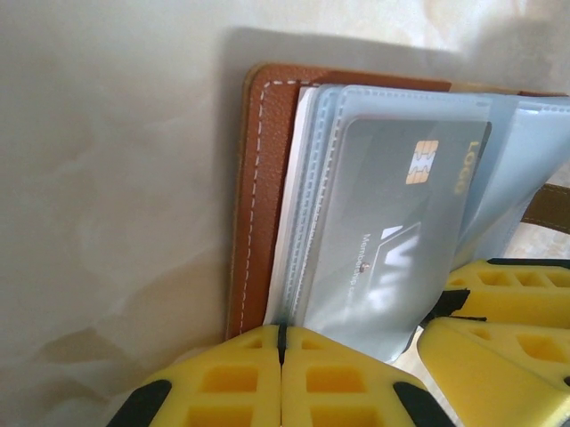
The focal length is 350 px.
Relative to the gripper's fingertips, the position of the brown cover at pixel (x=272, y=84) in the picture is higher.
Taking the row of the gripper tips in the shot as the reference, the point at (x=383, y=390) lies below it.
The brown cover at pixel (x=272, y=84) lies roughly 2.6 inches from the fingertips.
